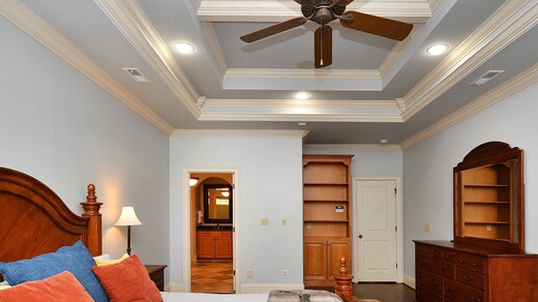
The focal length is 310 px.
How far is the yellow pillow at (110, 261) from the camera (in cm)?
215.1
